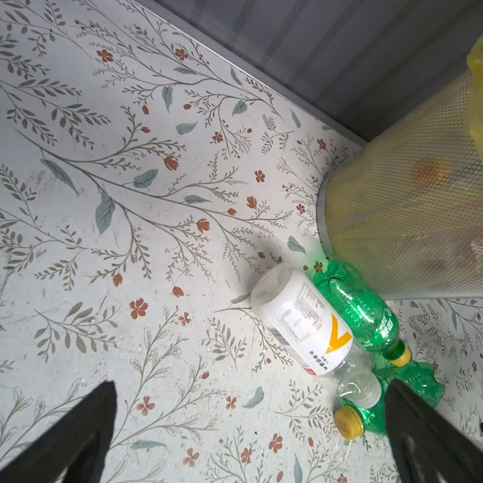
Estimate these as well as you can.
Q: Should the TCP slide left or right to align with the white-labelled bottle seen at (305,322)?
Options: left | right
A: right
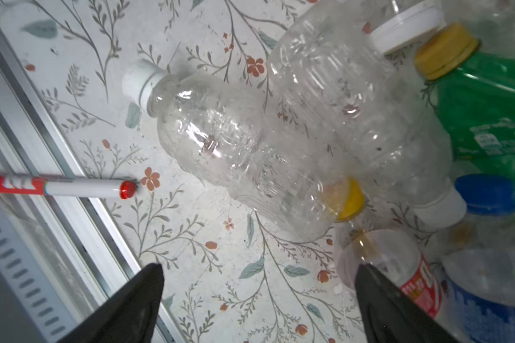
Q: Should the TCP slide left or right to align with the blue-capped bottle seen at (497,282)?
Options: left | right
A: right
